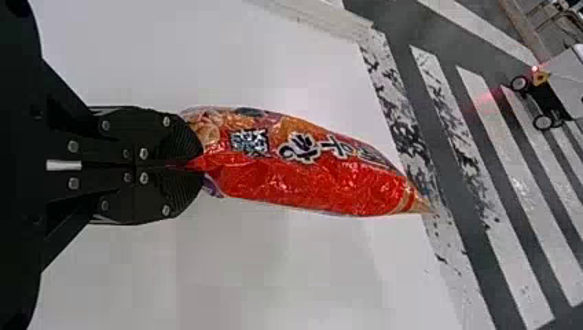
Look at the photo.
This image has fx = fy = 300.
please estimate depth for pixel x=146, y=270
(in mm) 250
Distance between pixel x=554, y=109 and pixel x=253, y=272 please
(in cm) 444.5
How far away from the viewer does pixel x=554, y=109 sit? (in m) 3.443
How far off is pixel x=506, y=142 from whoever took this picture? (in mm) 2858
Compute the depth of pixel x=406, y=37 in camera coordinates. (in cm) 264.8
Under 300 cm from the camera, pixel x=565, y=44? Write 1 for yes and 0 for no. 0
